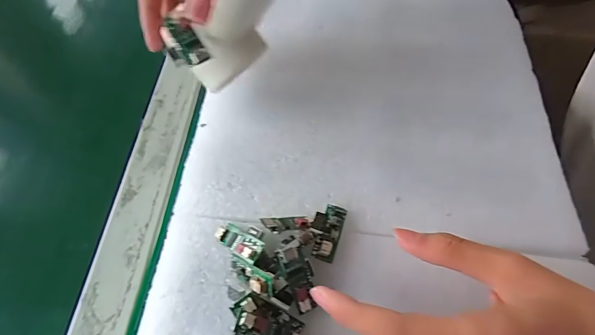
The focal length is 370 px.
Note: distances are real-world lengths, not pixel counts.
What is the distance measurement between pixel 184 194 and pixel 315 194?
0.298ft

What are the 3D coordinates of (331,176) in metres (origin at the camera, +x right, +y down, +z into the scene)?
(0.024, 0.006, 0.265)

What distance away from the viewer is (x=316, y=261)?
23.2 centimetres

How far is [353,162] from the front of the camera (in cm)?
27.2

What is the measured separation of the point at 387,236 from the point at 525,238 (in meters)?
0.092

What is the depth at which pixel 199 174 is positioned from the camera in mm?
263

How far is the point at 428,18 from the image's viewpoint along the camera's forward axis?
361mm

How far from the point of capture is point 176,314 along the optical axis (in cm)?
21.9

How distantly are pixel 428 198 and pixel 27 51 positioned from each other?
62.5 centimetres

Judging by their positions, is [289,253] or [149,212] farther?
[149,212]

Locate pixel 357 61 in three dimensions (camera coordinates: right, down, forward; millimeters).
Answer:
(55, -97, 337)

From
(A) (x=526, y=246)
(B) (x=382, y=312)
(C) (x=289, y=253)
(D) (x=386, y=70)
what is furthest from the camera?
(D) (x=386, y=70)

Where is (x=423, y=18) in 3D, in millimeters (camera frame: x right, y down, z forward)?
(123, -146, 362)

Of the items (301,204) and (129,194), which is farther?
(129,194)

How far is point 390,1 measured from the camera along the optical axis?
0.370 m

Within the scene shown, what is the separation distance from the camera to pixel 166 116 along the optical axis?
0.333 meters

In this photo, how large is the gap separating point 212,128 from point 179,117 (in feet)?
0.202

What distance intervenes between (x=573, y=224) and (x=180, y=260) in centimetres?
26.1

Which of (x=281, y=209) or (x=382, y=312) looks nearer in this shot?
(x=382, y=312)

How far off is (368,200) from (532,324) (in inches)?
4.68

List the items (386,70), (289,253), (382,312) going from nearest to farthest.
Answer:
(382,312) < (289,253) < (386,70)

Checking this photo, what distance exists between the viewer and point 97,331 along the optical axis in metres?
0.244

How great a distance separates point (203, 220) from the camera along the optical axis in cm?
24.6
